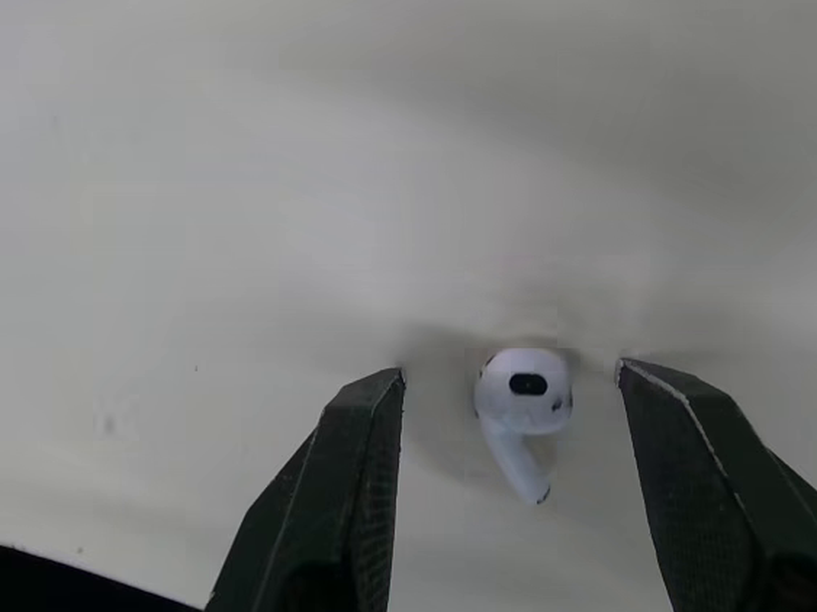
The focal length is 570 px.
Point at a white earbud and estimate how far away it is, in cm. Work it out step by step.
Position in the image: (524, 398)
Endpoints: (482, 426), (562, 426)
Span in pixels = 562 - 482 = 80 px
Physical span: about 1.5 cm
Distance from the camera = focal length * physical span / span in pixels = 570 * 1.5 / 80 = 10.7 cm
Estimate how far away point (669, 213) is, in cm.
9.4
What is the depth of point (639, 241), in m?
0.097
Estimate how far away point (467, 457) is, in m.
0.110
